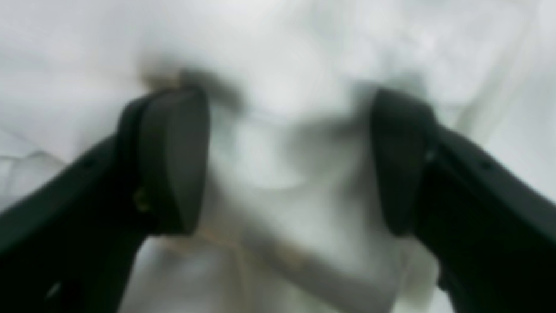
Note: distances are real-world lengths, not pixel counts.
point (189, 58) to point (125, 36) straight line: 2 cm.
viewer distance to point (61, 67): 11 cm.
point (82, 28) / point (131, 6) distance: 2 cm.
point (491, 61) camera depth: 9 cm.
